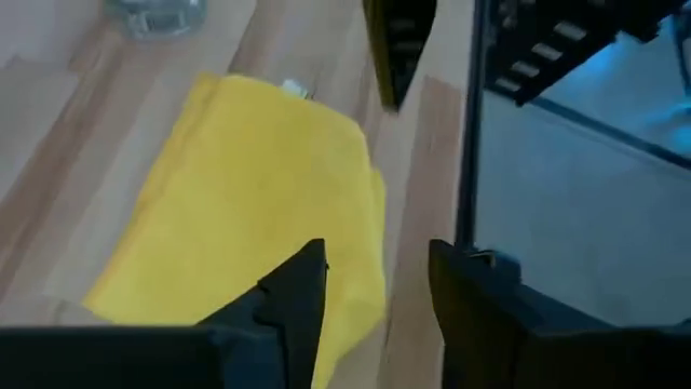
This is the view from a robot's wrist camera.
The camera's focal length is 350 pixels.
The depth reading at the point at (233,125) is 27.0 cm.
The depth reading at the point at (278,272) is 8.1 cm.
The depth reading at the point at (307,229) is 25.8 cm.
